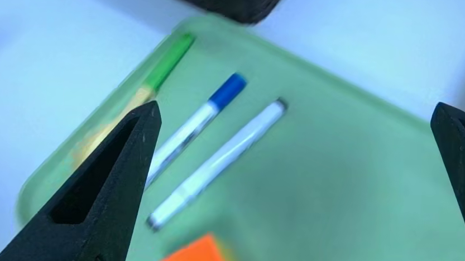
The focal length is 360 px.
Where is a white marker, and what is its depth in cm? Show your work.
Location: (264, 120)
Edges: (150, 226), (283, 102)
Apparent size = sqrt((283 - 150)**2 + (226 - 102)**2) = 182 px
True size ~ 15.0 cm
Depth = focal length * true size / apparent size = 360 * 15.0 / 182 = 29.7 cm
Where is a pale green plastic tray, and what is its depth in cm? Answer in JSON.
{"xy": [331, 209], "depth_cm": 28.9}
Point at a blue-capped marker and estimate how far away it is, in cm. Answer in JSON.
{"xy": [227, 92], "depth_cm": 33.0}
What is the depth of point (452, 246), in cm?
27.0
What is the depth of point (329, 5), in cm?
38.7
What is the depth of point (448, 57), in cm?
34.0
